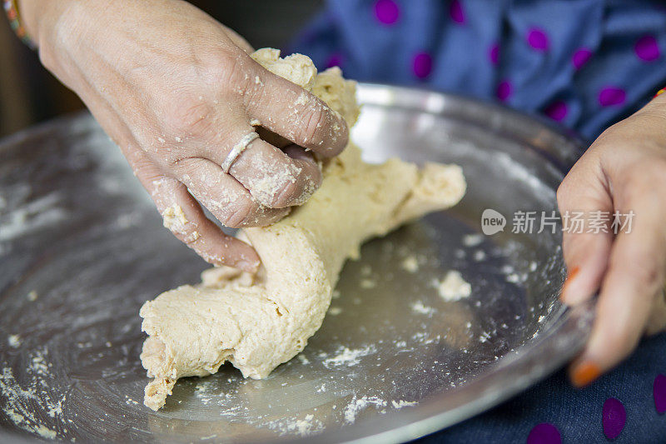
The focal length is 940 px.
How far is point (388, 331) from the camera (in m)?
0.511
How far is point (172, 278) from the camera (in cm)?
58.0
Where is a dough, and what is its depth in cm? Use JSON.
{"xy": [290, 256], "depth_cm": 48.9}
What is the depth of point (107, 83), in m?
0.483
